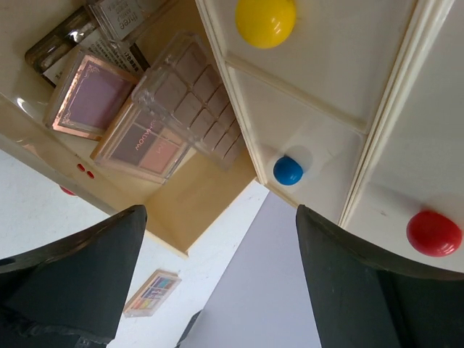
Horizontal move in the image needed to bring the red knob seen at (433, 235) to the multicoloured palette seen at (147, 300): left.
toward the red knob, the camera-relative depth direction for the multicoloured palette seen at (147, 300): closer
If the red knob were picked up and set down at the square glitter palette seen at (138, 146), it would have traveled across the image to the left.
The vertical direction in the picture that takes the multicoloured palette seen at (147, 300) to the square glitter palette seen at (138, 146) is up.
the square glitter palette seen at (138, 146) is the destination; in depth from the camera, the red knob goes farther
